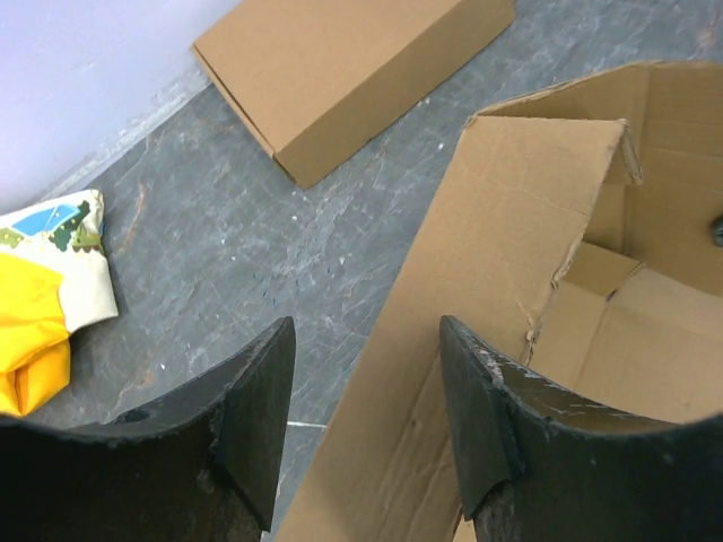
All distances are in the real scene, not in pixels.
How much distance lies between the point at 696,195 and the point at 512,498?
19.4 cm

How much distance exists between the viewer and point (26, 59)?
1.342 feet

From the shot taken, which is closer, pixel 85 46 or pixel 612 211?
pixel 612 211

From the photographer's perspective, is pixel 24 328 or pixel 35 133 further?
pixel 35 133

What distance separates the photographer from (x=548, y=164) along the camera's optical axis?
6.06 inches

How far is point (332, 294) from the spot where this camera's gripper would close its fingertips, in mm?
241

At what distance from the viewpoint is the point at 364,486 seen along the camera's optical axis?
14.8 centimetres

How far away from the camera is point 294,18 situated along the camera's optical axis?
41.2cm

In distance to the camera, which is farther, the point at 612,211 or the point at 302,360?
the point at 302,360

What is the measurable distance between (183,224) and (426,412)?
394 millimetres

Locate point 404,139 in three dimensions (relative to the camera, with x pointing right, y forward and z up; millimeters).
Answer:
(34, 413, 123)

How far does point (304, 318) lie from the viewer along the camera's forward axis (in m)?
0.39

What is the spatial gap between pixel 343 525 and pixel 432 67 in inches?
14.71

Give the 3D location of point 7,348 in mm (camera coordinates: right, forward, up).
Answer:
(-317, 382, -68)

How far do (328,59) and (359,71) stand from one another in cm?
3.6

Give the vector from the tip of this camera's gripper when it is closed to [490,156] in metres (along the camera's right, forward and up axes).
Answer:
(0.049, 0.018, 0.062)

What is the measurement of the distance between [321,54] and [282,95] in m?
0.05

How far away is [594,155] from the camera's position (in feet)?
0.48

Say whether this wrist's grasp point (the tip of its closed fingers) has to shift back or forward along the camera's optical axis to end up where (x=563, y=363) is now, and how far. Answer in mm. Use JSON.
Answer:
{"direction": "forward", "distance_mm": 166}

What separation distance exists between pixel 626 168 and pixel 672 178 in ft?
0.11

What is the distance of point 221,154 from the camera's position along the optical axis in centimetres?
47.6

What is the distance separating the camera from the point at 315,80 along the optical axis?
0.38 m

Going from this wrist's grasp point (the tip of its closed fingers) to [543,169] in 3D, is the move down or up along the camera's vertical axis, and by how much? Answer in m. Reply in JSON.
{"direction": "up", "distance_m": 0.054}

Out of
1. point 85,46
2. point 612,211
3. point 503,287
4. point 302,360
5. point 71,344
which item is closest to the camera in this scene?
point 503,287

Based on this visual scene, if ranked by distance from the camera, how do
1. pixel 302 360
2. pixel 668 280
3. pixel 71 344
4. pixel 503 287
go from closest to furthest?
pixel 503 287 → pixel 668 280 → pixel 302 360 → pixel 71 344

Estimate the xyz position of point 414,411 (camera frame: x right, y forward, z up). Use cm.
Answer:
(1.5, 14.8, -4.7)

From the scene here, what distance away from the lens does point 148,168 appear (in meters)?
0.50
